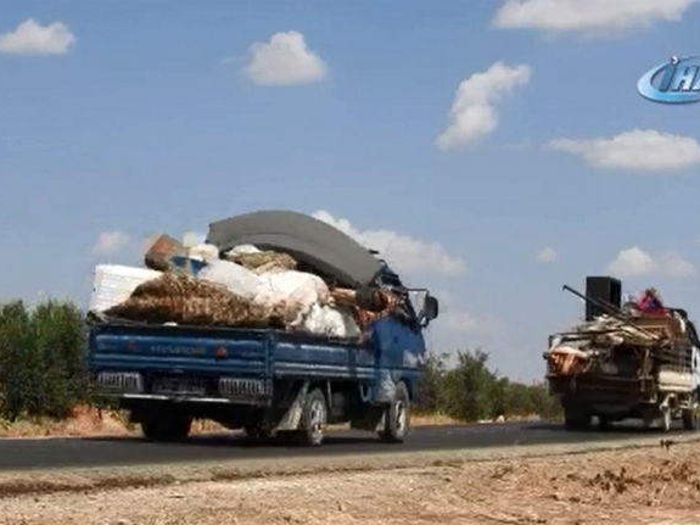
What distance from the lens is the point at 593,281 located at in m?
43.6

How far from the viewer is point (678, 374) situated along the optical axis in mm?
42118

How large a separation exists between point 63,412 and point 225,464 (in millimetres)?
18329

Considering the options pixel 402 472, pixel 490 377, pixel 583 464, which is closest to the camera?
pixel 402 472

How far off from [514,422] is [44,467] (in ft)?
130

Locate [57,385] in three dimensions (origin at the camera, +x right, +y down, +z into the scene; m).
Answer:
(-6.11, 2.57, 37.14)

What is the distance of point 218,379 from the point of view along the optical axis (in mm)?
24510

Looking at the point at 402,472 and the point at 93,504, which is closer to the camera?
the point at 93,504

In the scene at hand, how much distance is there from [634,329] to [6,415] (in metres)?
14.1

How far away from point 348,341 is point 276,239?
193 centimetres

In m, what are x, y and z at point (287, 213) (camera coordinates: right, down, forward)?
(-0.97, -0.76, 27.75)

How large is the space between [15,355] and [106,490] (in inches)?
872

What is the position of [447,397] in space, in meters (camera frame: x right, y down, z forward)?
(3.25, 4.50, 59.20)

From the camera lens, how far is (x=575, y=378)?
40.3 m

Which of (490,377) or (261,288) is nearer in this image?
(261,288)

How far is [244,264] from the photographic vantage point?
26.4 meters

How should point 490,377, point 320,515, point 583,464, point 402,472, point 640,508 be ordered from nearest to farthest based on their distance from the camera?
point 320,515
point 640,508
point 402,472
point 583,464
point 490,377

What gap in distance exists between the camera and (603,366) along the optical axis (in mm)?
40299

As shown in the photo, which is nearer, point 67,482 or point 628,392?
point 67,482

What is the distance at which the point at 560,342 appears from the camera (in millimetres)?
40890

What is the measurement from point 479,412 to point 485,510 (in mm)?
44835

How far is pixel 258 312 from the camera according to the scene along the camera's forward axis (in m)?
24.7

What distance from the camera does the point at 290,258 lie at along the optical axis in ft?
88.1
